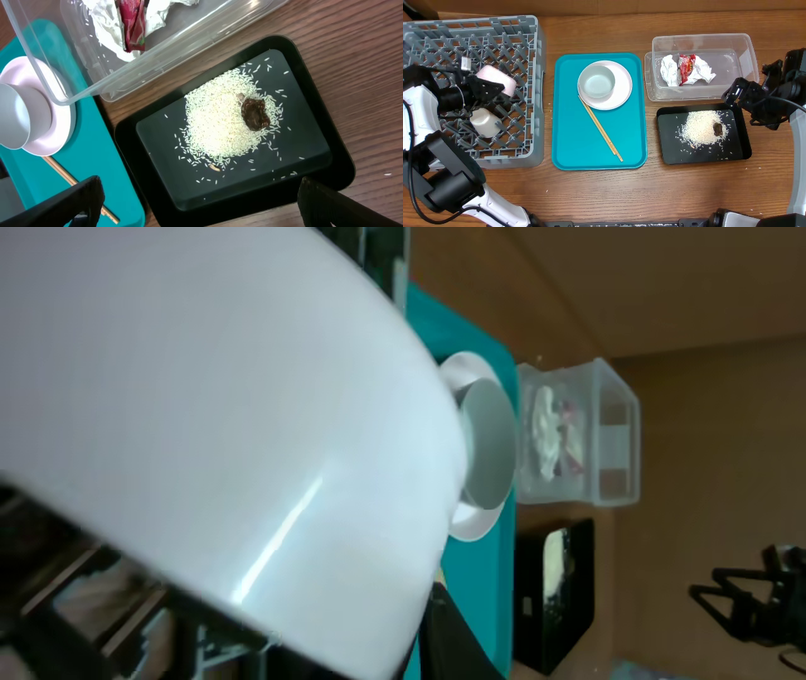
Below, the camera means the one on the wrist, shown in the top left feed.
Q1. In image terms, is the black tray at pixel x=158, y=190 left of the end effector? (Y/N)
A1. Y

Q2. Does the hand have to go higher or lower in its camera image to point at the black tray at pixel x=158, y=190?
A2. down

